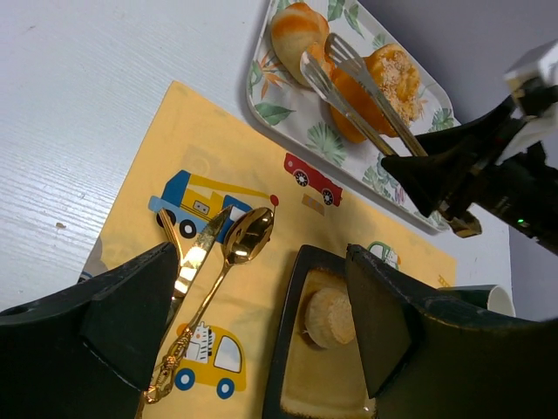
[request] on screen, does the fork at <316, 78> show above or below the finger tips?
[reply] In the photo, the fork at <316, 78> is above the finger tips.
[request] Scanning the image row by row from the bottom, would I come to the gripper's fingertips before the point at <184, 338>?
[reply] No.
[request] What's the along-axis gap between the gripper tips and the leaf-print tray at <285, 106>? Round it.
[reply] 30 cm forward.
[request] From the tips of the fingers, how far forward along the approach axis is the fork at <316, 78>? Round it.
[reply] 26 cm in the pointing direction.
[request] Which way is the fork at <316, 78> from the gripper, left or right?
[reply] The answer is right.
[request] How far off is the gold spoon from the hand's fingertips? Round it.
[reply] Around 19 cm, I'd say.
